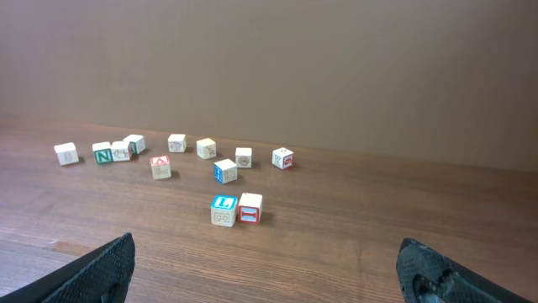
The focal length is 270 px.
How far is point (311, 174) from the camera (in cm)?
51.9
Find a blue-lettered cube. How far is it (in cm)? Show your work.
Location: (224, 167)
Edge pixels: (225, 160), (225, 183)
Apparent span = 183 − 160 = 23 px
Actual span ≈ 3.9 cm
Distance from the camera = focal length × actual span ÷ apparent span = 270 × 3.9 ÷ 23 = 45.8 cm
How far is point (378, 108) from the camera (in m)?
0.568
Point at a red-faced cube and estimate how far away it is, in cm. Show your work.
Location: (249, 214)
Edge pixels: (248, 222), (252, 193)
Apparent span = √((252 − 248)² + (222 − 193)²) = 29 px
Actual span ≈ 4.0 cm
Distance from the camera = focal length × actual span ÷ apparent span = 270 × 4.0 ÷ 29 = 37.2 cm
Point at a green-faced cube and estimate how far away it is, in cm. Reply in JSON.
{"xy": [135, 139], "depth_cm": 55.6}
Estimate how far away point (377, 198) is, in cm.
45.9
